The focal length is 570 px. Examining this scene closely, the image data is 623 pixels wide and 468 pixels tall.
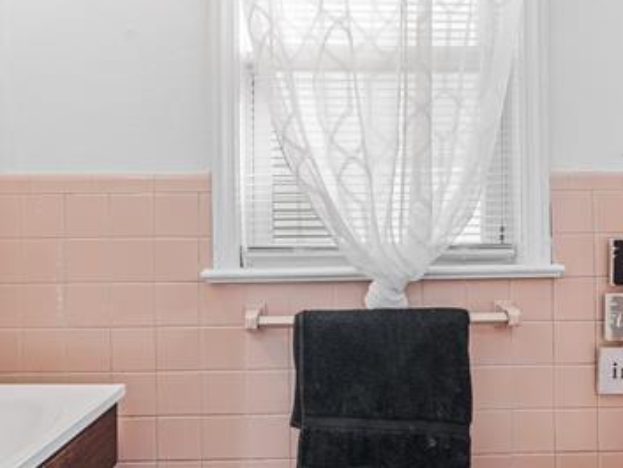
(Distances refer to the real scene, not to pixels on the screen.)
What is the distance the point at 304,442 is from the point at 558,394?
0.65 m

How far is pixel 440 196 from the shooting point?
1.29 m

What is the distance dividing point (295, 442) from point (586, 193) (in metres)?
0.96

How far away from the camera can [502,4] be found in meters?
1.27

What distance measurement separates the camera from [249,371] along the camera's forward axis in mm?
1423

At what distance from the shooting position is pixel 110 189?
143cm

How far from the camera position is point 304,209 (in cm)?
148

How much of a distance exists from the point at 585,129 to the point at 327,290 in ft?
2.52

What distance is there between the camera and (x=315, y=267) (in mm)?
1435

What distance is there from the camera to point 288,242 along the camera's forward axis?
1476mm

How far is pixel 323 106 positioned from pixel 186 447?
89 centimetres

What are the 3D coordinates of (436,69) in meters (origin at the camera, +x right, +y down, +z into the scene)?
(0.29, -0.38, 1.29)

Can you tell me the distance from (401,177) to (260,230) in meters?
0.40

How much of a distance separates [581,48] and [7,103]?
4.72ft

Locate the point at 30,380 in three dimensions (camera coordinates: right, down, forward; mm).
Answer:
(-677, 354, 1428)

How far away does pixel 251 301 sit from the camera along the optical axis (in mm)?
1420

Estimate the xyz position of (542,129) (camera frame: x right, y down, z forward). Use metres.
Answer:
(0.58, -0.26, 1.41)

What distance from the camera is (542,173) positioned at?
141 cm
